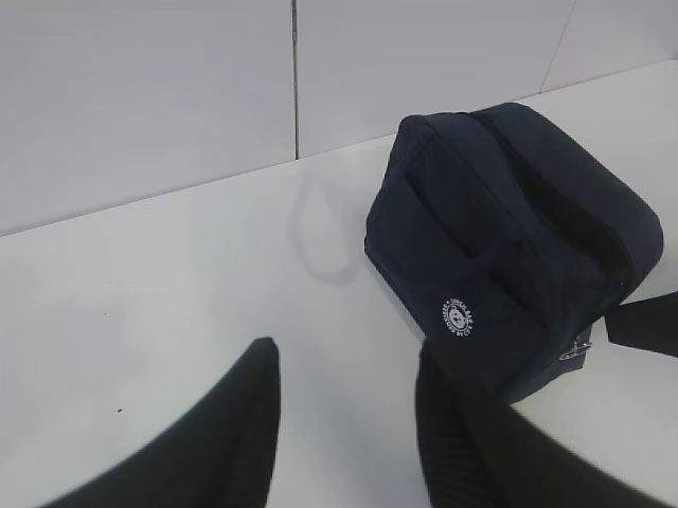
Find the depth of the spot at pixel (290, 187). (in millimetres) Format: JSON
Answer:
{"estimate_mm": 638}
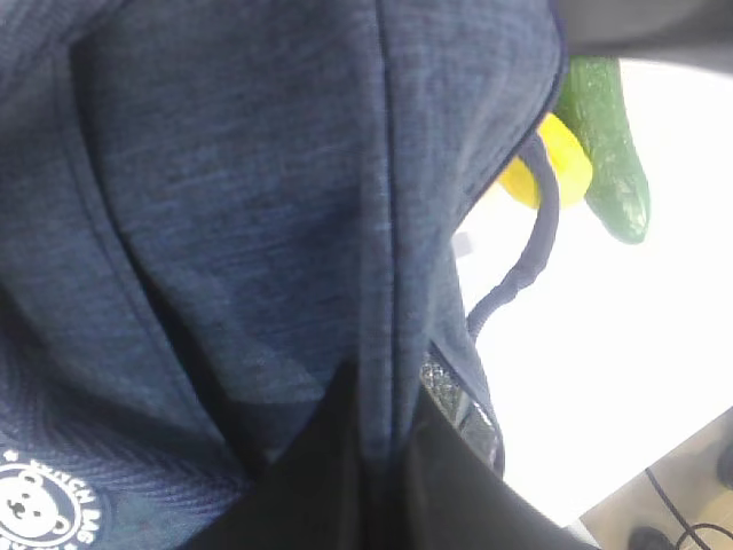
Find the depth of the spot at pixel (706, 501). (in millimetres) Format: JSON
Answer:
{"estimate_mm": 1291}
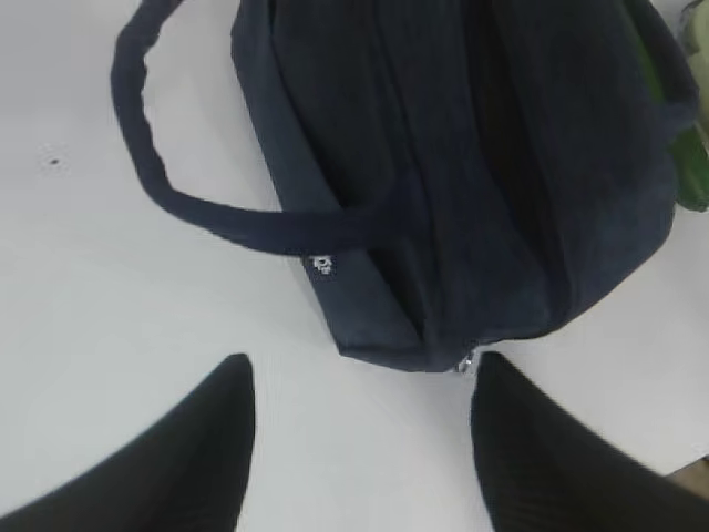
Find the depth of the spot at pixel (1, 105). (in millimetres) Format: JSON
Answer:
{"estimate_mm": 338}
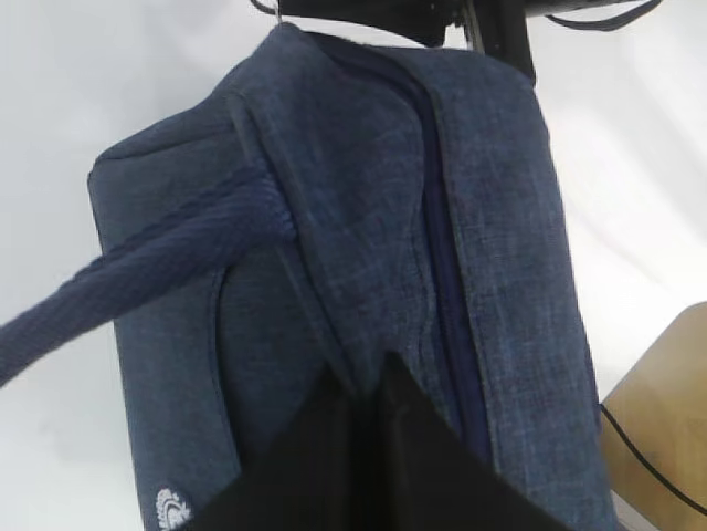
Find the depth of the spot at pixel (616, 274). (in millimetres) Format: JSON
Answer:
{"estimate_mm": 449}
